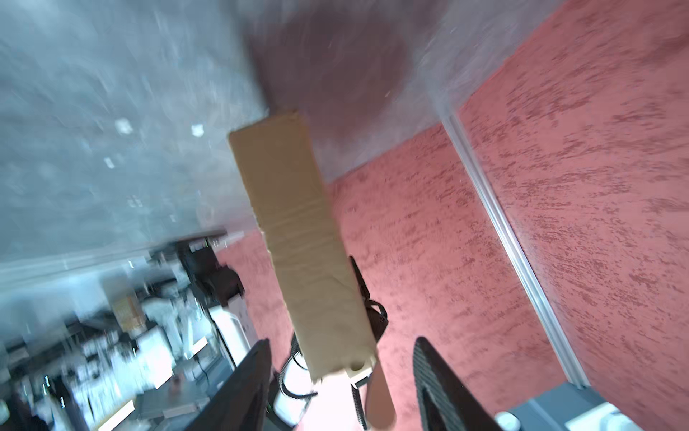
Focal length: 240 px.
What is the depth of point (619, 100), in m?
0.357
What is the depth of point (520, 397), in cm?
85.1
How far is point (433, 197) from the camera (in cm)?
83.6
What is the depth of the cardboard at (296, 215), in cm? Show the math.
Real size ≈ 14.2 cm
Edge pixels: (263, 120), (351, 375)
Apparent size = √((351 - 263)² + (375 - 120)²) = 270 px
Depth = focal length · real size / apparent size = 240 · 14.2 / 270 = 12.6 cm
